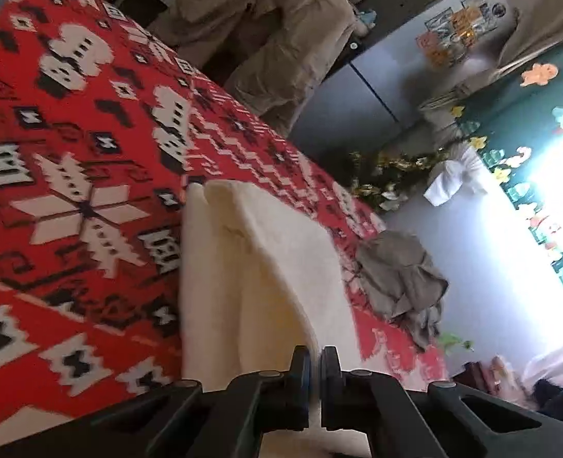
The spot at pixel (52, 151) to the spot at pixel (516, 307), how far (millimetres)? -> 1391 millimetres
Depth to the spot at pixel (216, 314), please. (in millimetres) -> 226 millimetres
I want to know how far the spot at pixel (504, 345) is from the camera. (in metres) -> 1.129 metres
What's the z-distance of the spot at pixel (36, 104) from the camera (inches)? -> 9.1 inches
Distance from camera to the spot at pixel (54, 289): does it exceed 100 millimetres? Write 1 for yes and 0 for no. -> 1
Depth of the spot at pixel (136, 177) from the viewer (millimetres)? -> 283 millimetres
